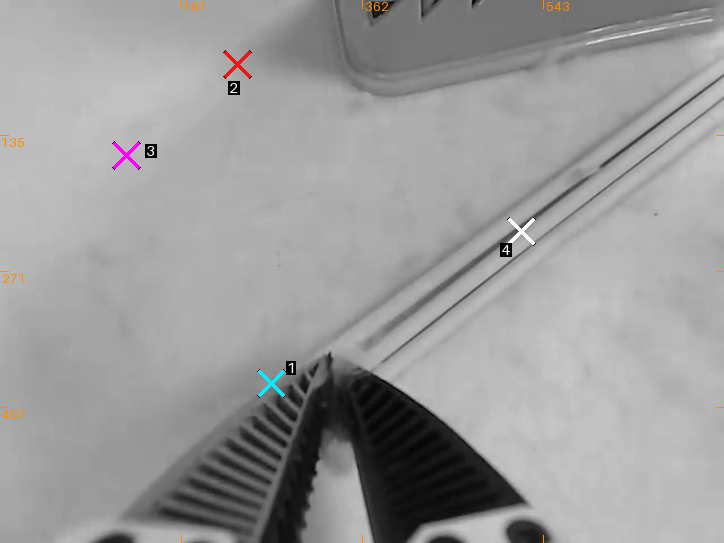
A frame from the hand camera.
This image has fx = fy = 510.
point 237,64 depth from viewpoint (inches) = 7.4
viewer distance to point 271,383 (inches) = 5.7
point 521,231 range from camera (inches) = 6.0
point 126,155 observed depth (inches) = 7.0
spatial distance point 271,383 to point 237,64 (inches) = 4.6
